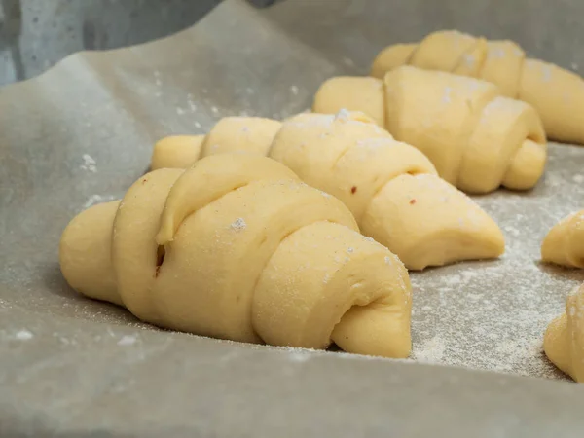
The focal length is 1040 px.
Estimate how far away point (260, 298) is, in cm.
28.2
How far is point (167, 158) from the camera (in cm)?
39.8
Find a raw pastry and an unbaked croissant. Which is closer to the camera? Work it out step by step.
Raw pastry: at (374, 184), depth: about 34.2 cm
Unbaked croissant: at (241, 259), depth: about 28.0 cm
Compare the depths: 28.0 < 34.2
Closer: unbaked croissant
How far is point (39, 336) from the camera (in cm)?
23.5
